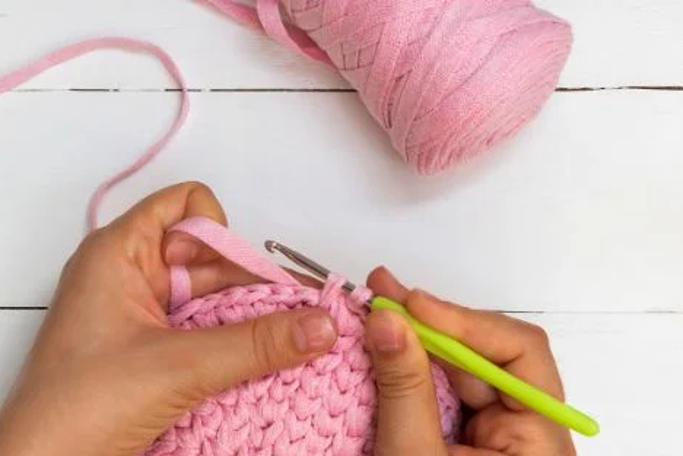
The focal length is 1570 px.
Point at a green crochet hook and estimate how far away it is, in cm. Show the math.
Position in the image: (461, 355)
Opposite edges: (266, 241), (596, 434)
Apparent size = √((596 - 266)² + (434 - 241)²) = 382 px
Physical size ≈ 14.0 cm
Depth = focal length × physical size / apparent size = 1570 × 14.0 / 382 = 57.5 cm
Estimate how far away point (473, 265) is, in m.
0.64
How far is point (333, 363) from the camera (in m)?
0.59
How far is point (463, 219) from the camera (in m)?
0.64
